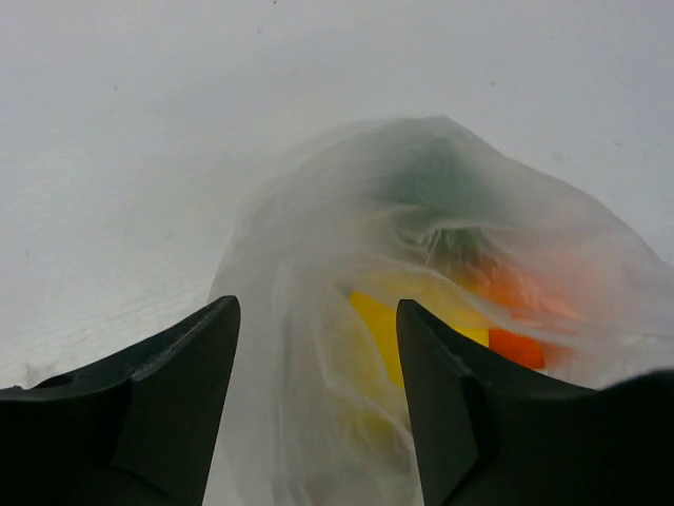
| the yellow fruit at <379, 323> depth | 242mm. |
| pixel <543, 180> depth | 311mm. |
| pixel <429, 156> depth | 283mm. |
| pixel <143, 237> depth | 228mm. |
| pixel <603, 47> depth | 362mm. |
